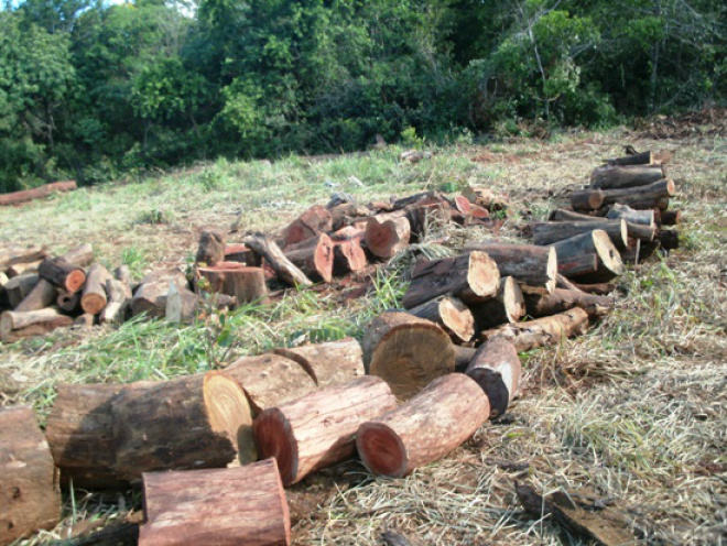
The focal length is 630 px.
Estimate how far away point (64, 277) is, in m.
5.00
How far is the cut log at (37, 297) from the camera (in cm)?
495.7
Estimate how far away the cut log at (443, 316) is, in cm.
362.7
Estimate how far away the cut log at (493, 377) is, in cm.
310.9
